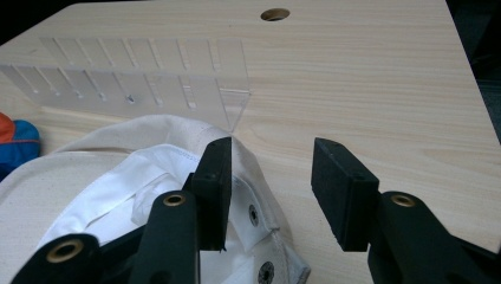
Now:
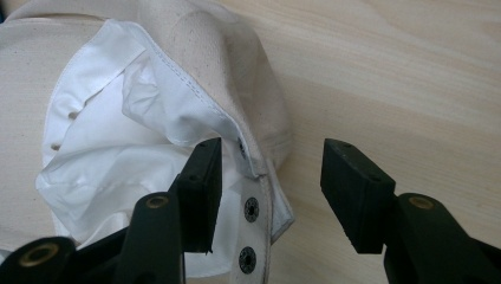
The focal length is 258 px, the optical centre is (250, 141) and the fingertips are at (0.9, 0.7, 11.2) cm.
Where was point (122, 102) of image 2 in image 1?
[131, 215]
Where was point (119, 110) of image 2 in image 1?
[127, 223]
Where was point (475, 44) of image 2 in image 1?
[424, 163]
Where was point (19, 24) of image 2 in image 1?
[59, 155]
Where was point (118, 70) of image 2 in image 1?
[129, 194]
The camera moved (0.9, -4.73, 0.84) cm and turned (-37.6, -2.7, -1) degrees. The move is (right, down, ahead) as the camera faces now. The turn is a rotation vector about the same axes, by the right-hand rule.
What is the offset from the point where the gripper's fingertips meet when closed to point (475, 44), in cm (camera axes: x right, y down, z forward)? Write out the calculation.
Same point in image 1: (424, 163)
Lens distortion: small
Without the rotation = (424, 163) rotated by (37.6, 2.7, 1) degrees = (478, -23)
Shift in y = -23 - 44 = -67 px
Pixels from centre = -23 - 141 = -164 px
Depth = (focal length · move down - pixels from centre · move ahead) / shift = (258 · (-4.73) - (-164) · 0.84) / (-67) = (-1220.34 - (-137.76)) / (-67) = -1082.58 / (-67) = 16.2 cm
Right of the camera ≈ 14.3 cm
Down from the camera ≈ -6.1 cm
Offset = (right, down, depth) - fingertips = (14.3, -6.1, 16.2) - (0.9, 0.7, 11.2) = (13.4, -6.8, 5.0) cm
Between the fingers? no
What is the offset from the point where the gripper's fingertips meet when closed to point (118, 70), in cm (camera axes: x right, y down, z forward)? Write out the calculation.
Same point in image 1: (129, 194)
Lens distortion: small
Without the rotation = (129, 194) rotated by (37.6, 2.7, 1) degrees = (134, 14)
Shift in y = 14 - 70 = -56 px
Pixels from centre = 14 - 141 = -127 px
Depth = (focal length · move down - pixels from centre · move ahead) / shift = (258 · (-4.73) - (-127) · 0.84) / (-56) = (-1220.34 - (-106.68)) / (-56) = -1113.66 / (-56) = 19.9 cm
Right of the camera = (x - centre x) · depth / focal length = (118 - 250) · 19.9 / 258 = -10.2 cm
Down from the camera = (y - centre y) · depth / focal length = (70 - 141) · 19.9 / 258 = -5.5 cm
Offset = (right, down, depth) - fingertips = (-10.2, -5.5, 19.9) - (0.9, 0.7, 11.2) = (-11.1, -6.2, 8.7) cm
Between the fingers? no
